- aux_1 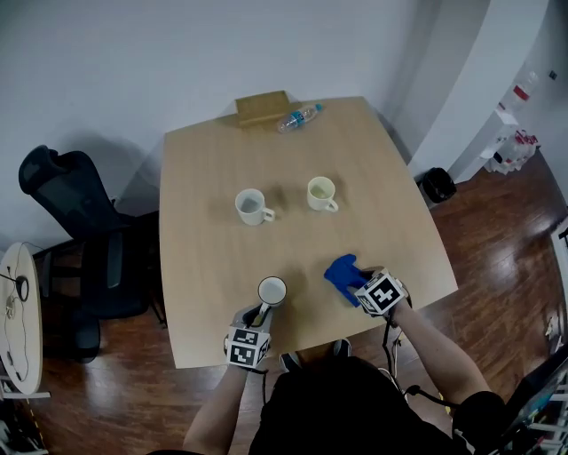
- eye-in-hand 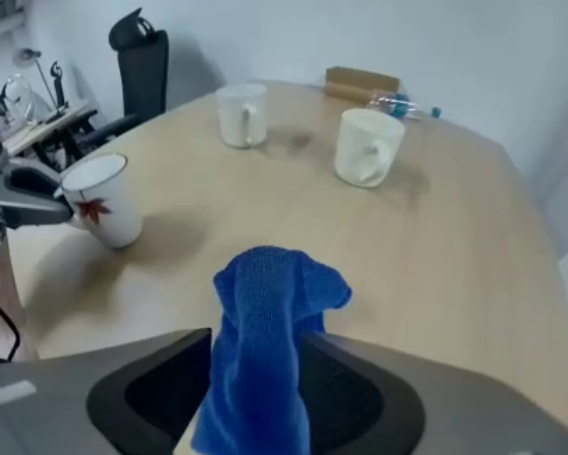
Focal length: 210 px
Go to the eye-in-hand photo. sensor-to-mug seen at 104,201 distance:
0.17 m
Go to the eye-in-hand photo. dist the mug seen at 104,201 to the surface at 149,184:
0.14 m
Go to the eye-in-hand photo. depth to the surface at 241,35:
0.69 m
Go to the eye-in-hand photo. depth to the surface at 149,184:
0.30 m
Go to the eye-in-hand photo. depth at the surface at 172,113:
0.53 m
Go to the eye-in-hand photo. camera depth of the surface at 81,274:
0.18 m
